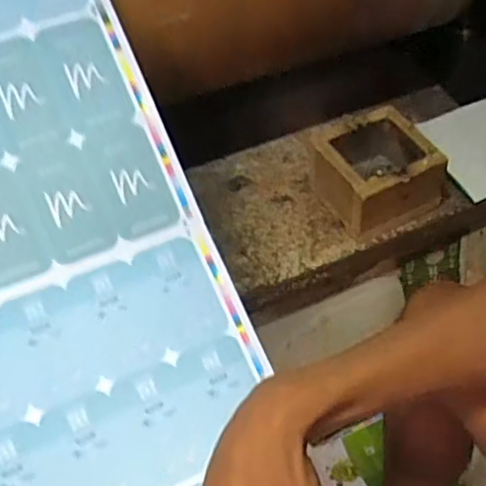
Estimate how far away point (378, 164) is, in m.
0.654
